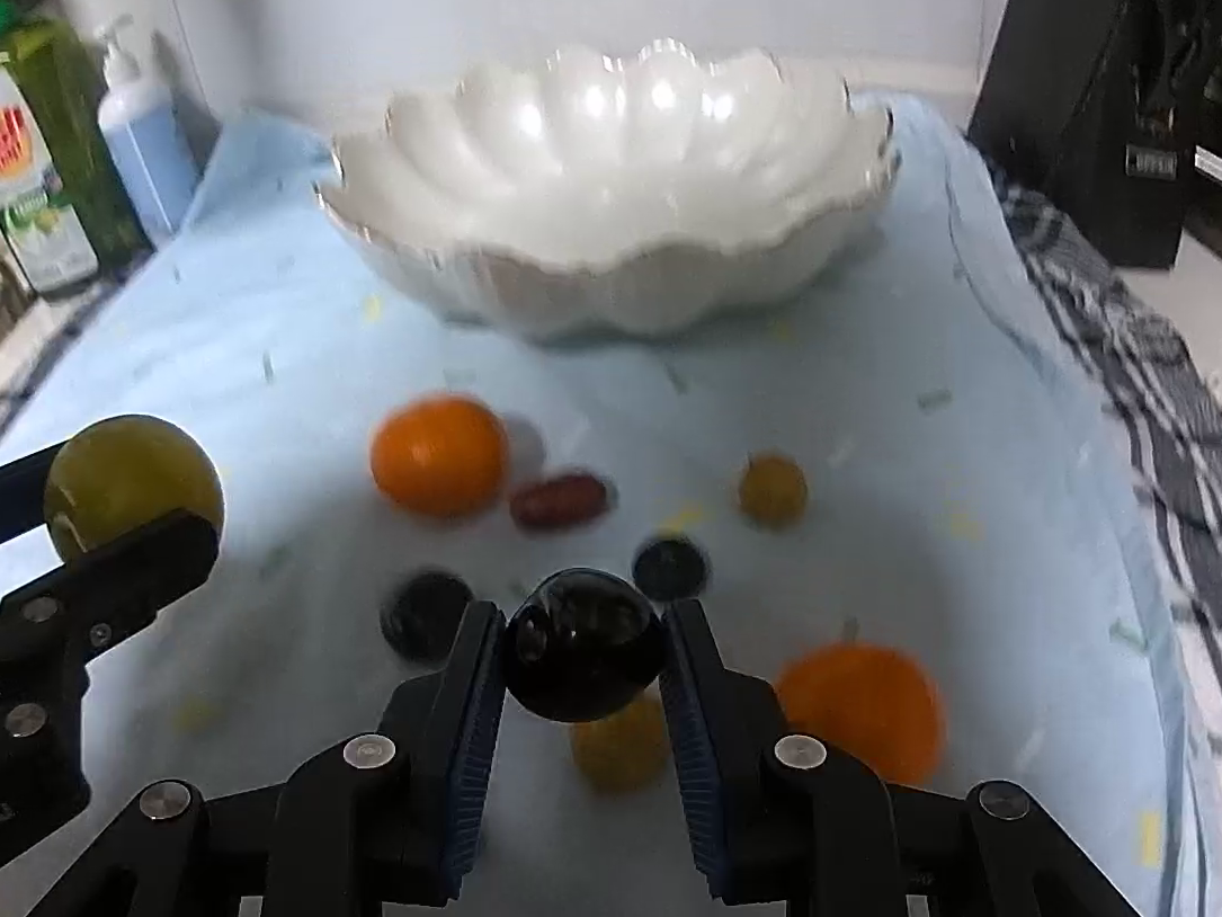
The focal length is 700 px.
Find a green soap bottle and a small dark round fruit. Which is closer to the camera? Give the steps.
Green soap bottle: pixel (30, 148), depth ≈ 34.3 cm
Small dark round fruit: pixel (587, 641), depth ≈ 10.8 cm
Comparison: 10.8 < 34.3
Answer: small dark round fruit
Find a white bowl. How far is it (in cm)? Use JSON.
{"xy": [662, 188], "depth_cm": 38.0}
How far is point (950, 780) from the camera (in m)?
0.147
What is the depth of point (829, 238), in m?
0.238
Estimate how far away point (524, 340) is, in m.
0.298
